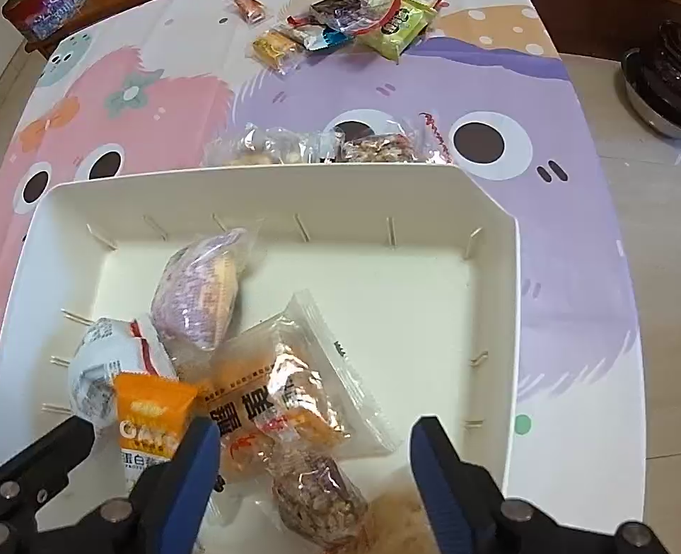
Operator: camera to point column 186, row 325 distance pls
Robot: 0.238 meters
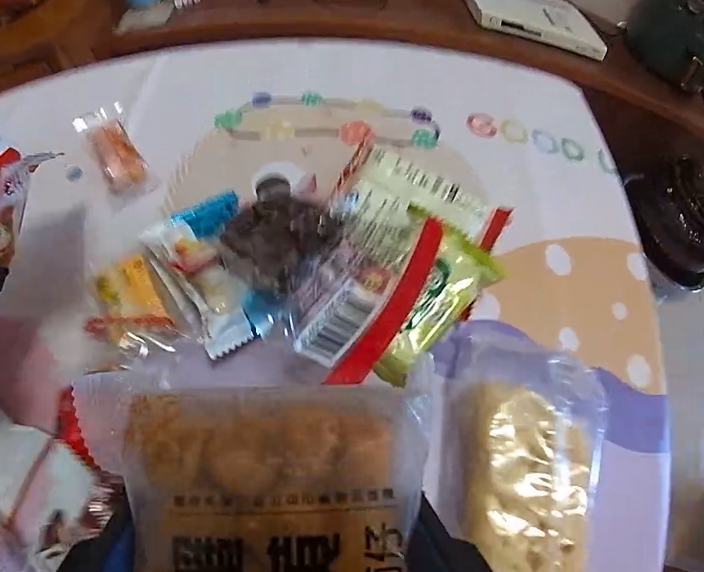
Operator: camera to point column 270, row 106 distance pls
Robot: 0.254 meters
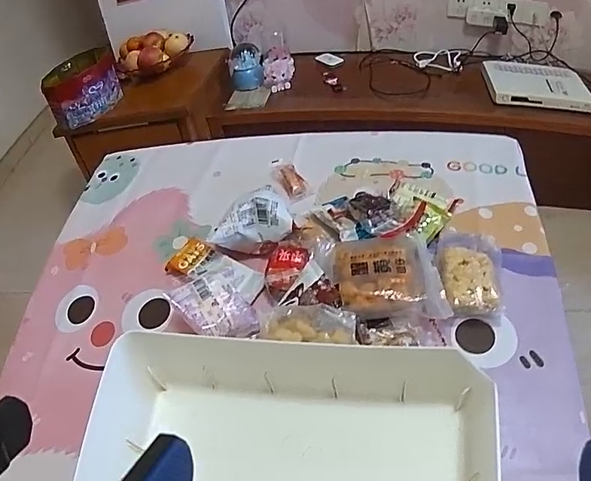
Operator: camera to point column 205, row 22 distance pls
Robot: 1.414 meters
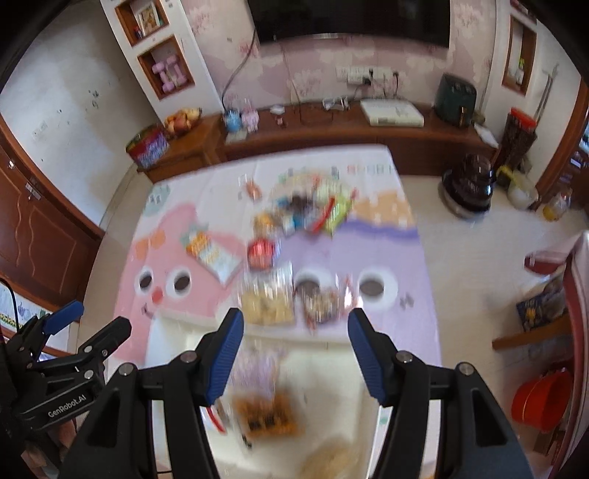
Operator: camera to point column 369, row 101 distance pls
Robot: 1.046 meters
